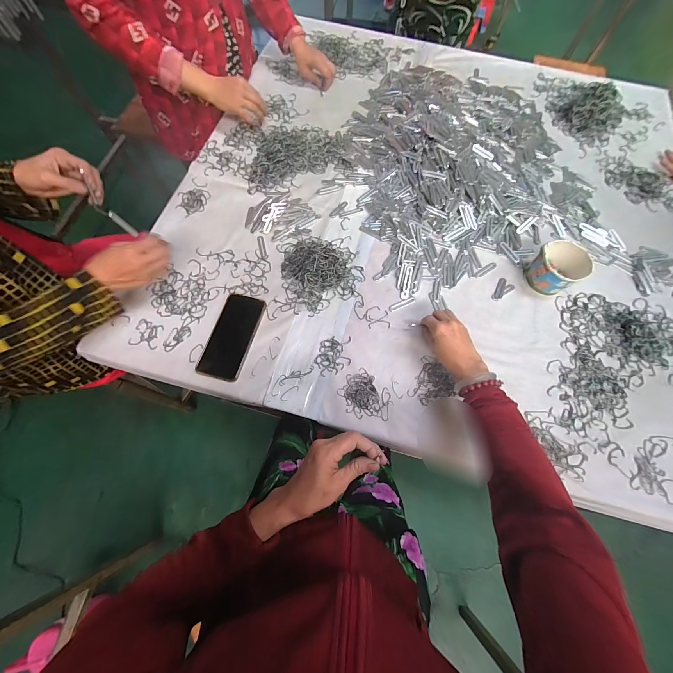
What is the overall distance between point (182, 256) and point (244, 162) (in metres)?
0.30

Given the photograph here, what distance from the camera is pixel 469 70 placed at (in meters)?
0.88

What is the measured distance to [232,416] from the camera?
124.8 cm

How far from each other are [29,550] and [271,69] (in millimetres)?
1957

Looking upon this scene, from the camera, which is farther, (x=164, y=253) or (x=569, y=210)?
(x=569, y=210)

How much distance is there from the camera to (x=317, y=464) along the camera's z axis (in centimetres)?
31.5

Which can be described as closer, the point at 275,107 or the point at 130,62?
the point at 130,62

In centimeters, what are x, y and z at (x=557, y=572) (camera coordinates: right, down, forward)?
(19.7, 21.1, 25.3)

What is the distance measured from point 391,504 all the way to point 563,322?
0.53m

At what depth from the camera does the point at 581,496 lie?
0.48 meters

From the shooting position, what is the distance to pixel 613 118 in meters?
0.80

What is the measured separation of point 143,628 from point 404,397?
1.382ft

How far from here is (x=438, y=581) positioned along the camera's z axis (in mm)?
1144

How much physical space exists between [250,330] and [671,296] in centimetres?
89.4

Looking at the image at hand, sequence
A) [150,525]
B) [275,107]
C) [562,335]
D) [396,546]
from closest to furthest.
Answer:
1. [396,546]
2. [562,335]
3. [275,107]
4. [150,525]

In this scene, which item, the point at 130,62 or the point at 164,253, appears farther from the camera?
the point at 130,62

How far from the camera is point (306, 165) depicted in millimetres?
707

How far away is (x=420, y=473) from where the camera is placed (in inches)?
49.57

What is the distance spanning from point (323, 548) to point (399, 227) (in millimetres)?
611

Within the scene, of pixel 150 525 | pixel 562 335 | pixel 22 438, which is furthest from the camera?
pixel 22 438

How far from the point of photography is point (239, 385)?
510mm

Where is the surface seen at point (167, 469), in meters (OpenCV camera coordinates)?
(-0.700, 0.548, 1.175)

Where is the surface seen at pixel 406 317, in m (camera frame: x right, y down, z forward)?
(0.141, -0.038, 0.570)
